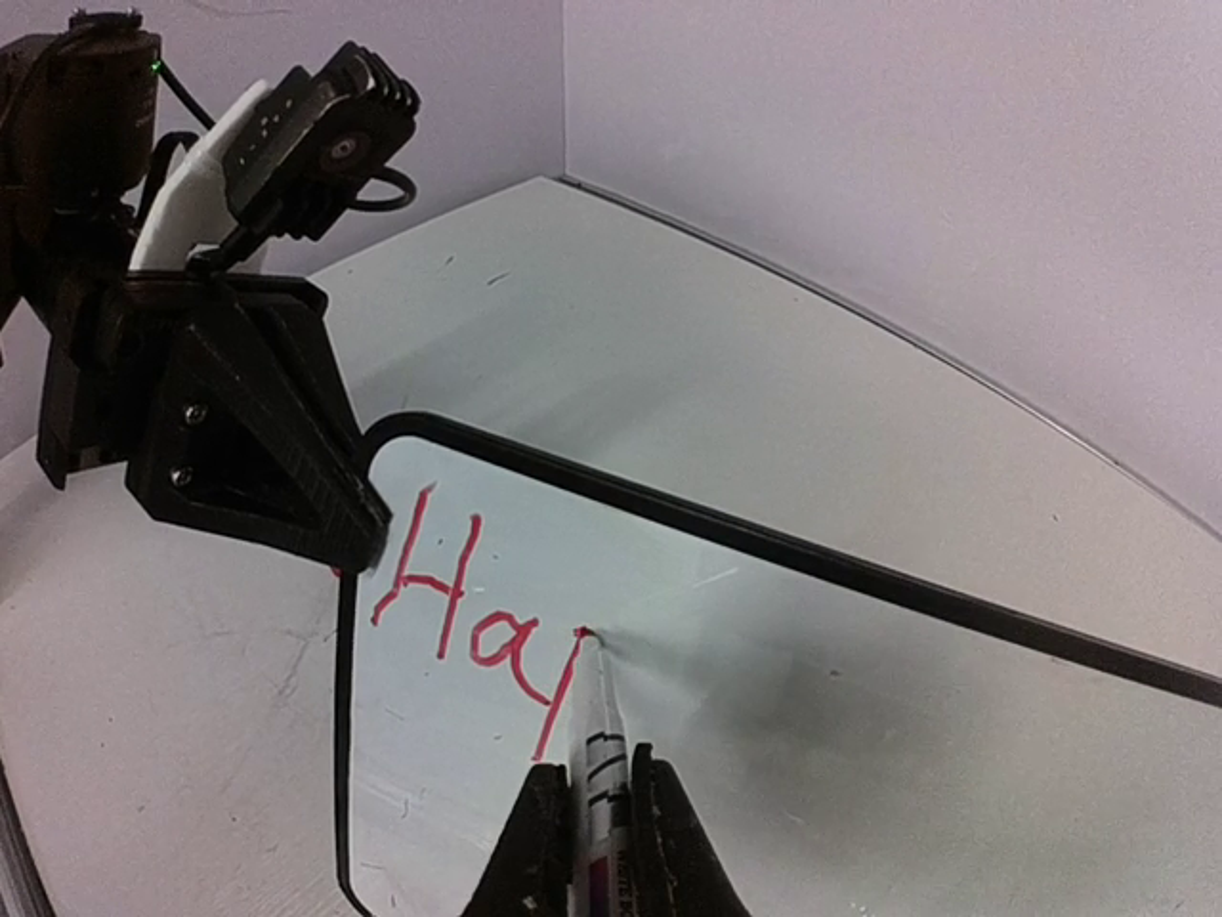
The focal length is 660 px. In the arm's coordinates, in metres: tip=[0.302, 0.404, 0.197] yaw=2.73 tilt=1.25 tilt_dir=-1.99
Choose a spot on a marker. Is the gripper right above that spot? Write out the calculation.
Marker: at (604, 893)
Where the gripper would land: (598, 915)
Offset right in the image ≈ -0.002 m
Offset up in the image ≈ -0.020 m, after correcting for the viewing angle (in raw pixels, the point is above the landing spot)
Image right, in the arm's axes = (cos(yaw), sin(yaw)) = (cos(2.73), sin(2.73)) = (-0.916, 0.400)
Image up, in the arm's axes = (-sin(yaw), cos(yaw)) = (-0.400, -0.916)
Move = offset right * image right + offset up * image up = -0.002 * (-0.916, 0.400) + (-0.020) * (-0.400, -0.916) = (0.010, 0.018) m
Target = tip + move = (0.302, 0.404) + (0.010, 0.018) = (0.312, 0.422) m
Distance to move = sqrt(0.010^2 + 0.018^2) = 0.021 m
Lined up (within 0.02 m)? 0.021 >= 0.02, so no
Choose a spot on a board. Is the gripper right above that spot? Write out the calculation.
Board: at (881, 759)
Where the gripper would land: (598, 915)
Offset right in the image ≈ 0.059 m
Offset up in the image ≈ 0.012 m
Image right, in the arm's axes = (cos(yaw), sin(yaw)) = (cos(2.73), sin(2.73)) = (-0.916, 0.400)
Image up, in the arm's axes = (-sin(yaw), cos(yaw)) = (-0.400, -0.916)
Move = offset right * image right + offset up * image up = 0.059 * (-0.916, 0.400) + 0.012 * (-0.400, -0.916) = (-0.059, 0.013) m
Target = tip + move = (0.302, 0.404) + (-0.059, 0.013) = (0.243, 0.417) m
Distance to move = sqrt((-0.059)^2 + 0.013^2) = 0.060 m
Lined up (within 0.02 m)? 0.060 >= 0.02, so no
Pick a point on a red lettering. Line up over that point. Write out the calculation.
Red lettering: at (451, 591)
Where the gripper would land: (598, 915)
Offset right in the image ≈ -0.038 m
Offset up in the image ≈ 0.060 m
Image right, in the arm's axes = (cos(yaw), sin(yaw)) = (cos(2.73), sin(2.73)) = (-0.916, 0.400)
Image up, in the arm's axes = (-sin(yaw), cos(yaw)) = (-0.400, -0.916)
Move = offset right * image right + offset up * image up = -0.038 * (-0.916, 0.400) + 0.060 * (-0.400, -0.916) = (0.011, -0.070) m
Target = tip + move = (0.302, 0.404) + (0.011, -0.070) = (0.313, 0.334) m
Distance to move = sqrt(0.011^2 + (-0.070)^2) = 0.071 m
Lined up before the move (within 0.02 m)? 0.071 >= 0.02, so no
